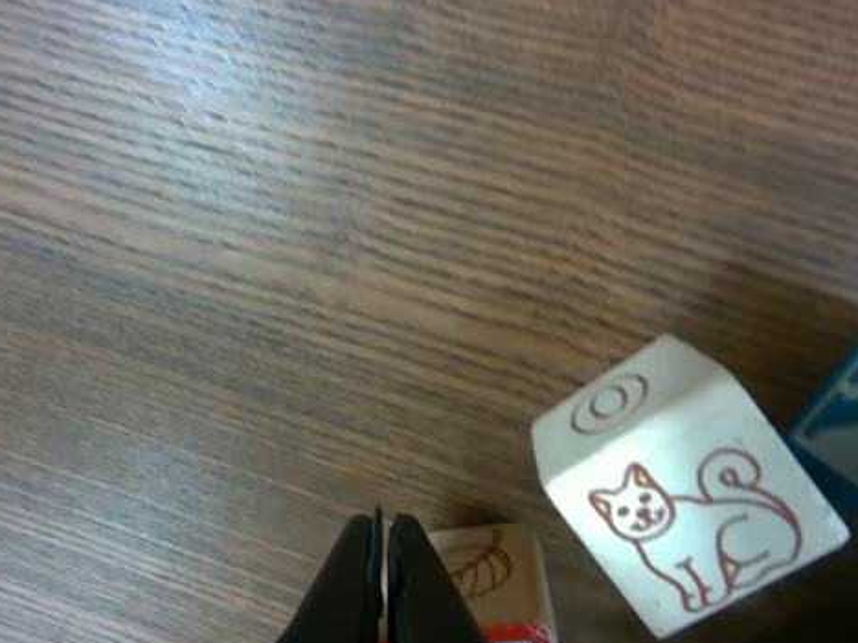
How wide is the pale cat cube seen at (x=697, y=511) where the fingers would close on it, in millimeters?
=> 30
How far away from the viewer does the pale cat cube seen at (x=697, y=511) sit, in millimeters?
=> 82
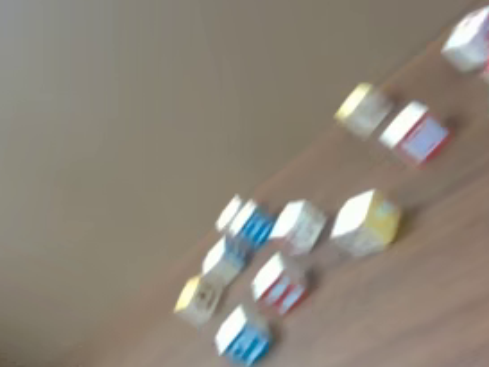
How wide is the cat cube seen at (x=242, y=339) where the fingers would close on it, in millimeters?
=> 42
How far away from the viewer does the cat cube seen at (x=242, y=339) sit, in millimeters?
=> 466
